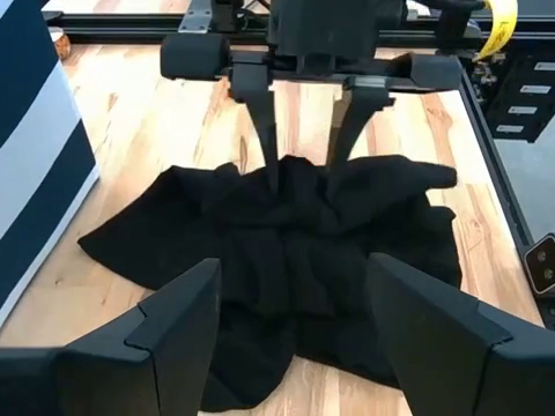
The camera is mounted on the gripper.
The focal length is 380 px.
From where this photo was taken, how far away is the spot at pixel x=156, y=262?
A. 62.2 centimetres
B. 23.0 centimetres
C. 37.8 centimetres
C
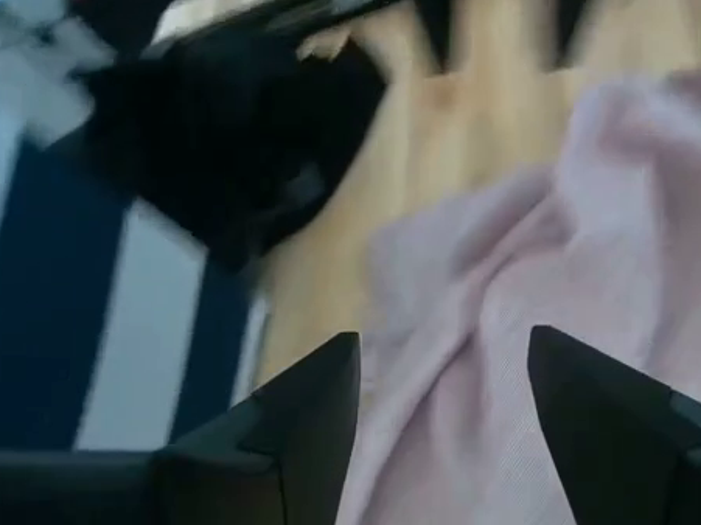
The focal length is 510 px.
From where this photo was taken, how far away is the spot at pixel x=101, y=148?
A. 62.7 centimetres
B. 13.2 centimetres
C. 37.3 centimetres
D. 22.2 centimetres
C
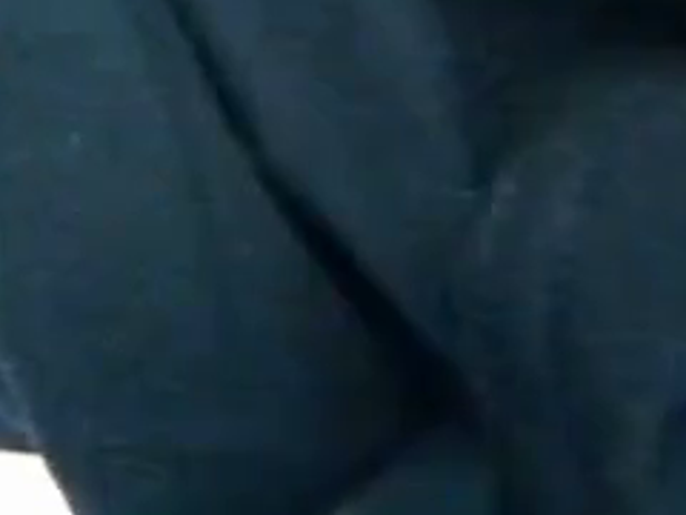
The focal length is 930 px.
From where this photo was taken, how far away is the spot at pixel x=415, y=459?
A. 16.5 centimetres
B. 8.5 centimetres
B
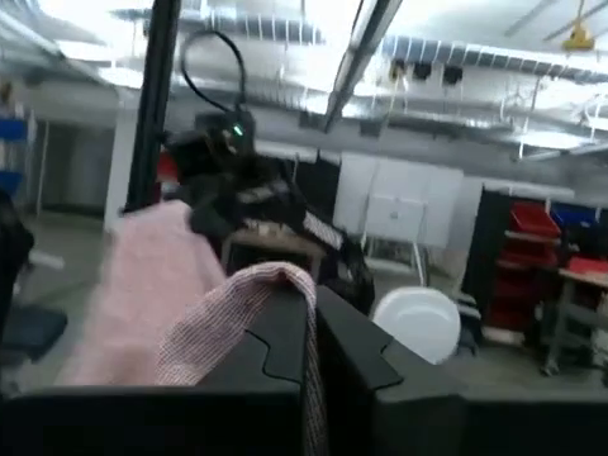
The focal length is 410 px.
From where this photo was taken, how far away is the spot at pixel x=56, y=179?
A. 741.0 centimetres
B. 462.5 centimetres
B
